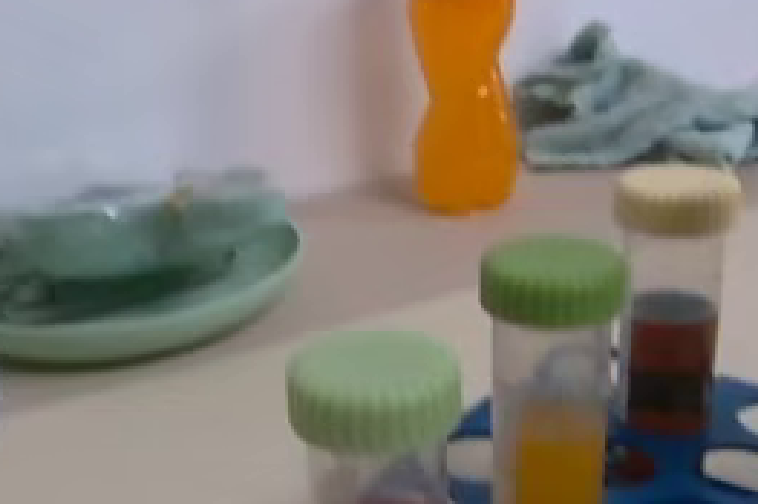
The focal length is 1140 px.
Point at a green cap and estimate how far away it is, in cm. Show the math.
Location: (364, 393)
Endpoints: (289, 393), (462, 393)
Span in pixels = 462 - 289 = 173 px
Real span: about 3.3 cm
Depth = focal length * real span / span in pixels = 1140 * 3.3 / 173 = 21.7 cm
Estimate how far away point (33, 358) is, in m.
0.52
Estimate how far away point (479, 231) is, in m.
0.66
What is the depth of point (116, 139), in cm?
67.0
